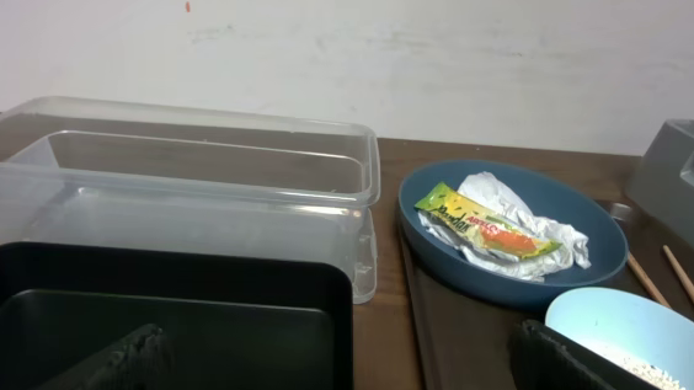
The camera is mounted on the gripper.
Q1. Guess how far the spot at pixel [683, 304] is from the lens. Roughly is fine. Say it as you would aloud.
A1. Thirty-five centimetres

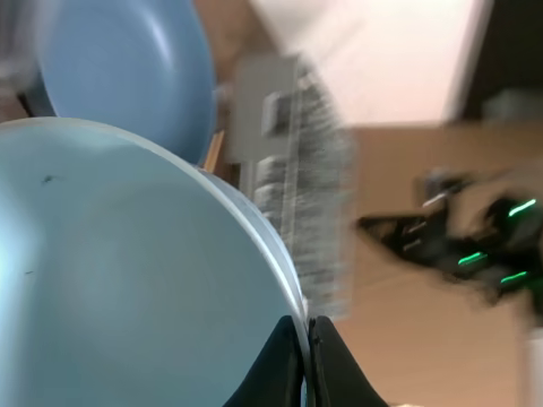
Q2. Guess how far the spot at pixel [337, 139] is from the lens. Roughly is fine. Say it as you would aloud.
A2. Ninety-four centimetres

